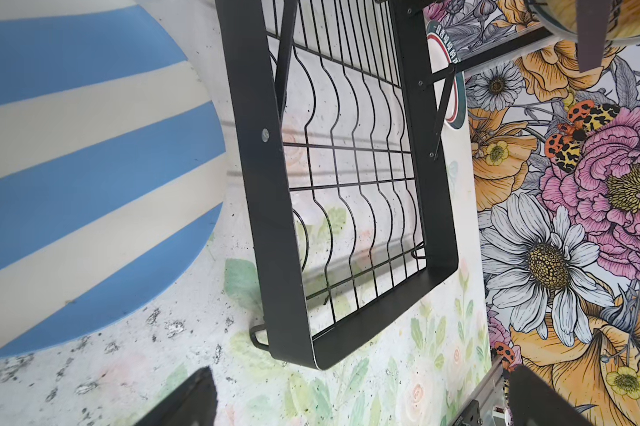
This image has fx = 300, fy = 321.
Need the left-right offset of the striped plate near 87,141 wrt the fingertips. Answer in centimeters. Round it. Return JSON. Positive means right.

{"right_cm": -16}

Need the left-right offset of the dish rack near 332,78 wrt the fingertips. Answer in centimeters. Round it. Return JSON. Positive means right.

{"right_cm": -3}

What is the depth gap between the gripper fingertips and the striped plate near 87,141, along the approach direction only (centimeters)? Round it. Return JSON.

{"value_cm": 11}

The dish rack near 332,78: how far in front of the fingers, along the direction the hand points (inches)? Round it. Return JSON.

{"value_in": 12}

